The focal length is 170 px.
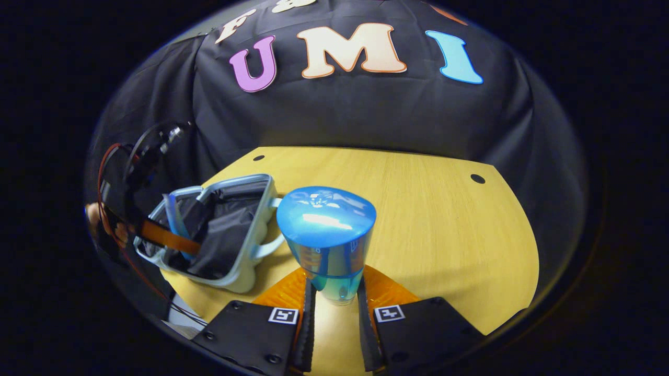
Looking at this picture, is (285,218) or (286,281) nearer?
(285,218)

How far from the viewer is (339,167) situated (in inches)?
21.43

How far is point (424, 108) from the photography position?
1.510 feet

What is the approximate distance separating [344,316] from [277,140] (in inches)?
32.02

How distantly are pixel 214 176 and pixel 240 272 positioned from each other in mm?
613

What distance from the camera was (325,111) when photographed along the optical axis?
58.2 centimetres

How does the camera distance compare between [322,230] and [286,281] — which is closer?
[322,230]

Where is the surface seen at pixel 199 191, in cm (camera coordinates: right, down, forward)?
(-39.6, -0.9, 37.8)

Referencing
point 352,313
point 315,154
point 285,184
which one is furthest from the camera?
point 315,154

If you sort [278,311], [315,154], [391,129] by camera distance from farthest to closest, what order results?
[315,154], [391,129], [278,311]

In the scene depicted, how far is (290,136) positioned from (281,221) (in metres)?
0.742

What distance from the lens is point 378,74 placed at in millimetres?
426

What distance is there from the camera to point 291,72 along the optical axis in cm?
48.0

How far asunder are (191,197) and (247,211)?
0.236 m

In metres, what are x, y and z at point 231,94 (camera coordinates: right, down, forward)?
(-0.534, -0.593, 0.604)

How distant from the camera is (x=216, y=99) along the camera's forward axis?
637mm

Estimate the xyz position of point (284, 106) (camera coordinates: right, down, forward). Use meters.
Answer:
(-0.213, -0.428, 0.604)

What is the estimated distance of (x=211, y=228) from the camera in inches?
13.10

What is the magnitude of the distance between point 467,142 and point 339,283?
2.389 feet

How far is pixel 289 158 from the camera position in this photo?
0.653 meters

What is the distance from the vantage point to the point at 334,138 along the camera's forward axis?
26.11 inches

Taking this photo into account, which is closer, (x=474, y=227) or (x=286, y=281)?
(x=286, y=281)

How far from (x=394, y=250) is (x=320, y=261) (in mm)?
245
